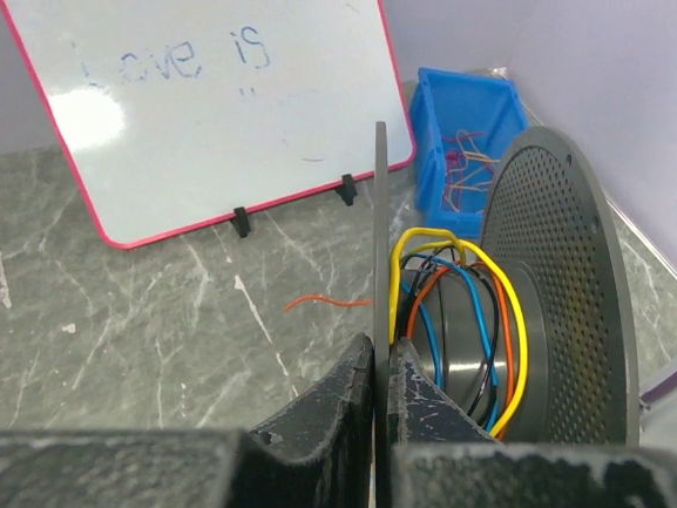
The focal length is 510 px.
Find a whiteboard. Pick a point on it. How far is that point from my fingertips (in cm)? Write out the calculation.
Where the fingertips would meet: at (386, 344), depth ≈ 14.9 cm
Whiteboard: at (219, 99), depth ≈ 59.9 cm
Ahead = object depth − fingertip depth = 59.9 − 14.9 = 45.0 cm
Right of the fingertips ≈ -21.6 cm
Down from the fingertips ≈ -23.8 cm
Straight-line distance = √(ahead² + right² + down²) = √(45.0² + (-21.6)² + (-23.8)²) = 55.3 cm
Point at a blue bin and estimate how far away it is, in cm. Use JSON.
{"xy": [465, 105], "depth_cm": 78.7}
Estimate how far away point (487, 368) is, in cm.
18.3
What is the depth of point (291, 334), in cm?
58.4
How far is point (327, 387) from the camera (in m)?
0.100
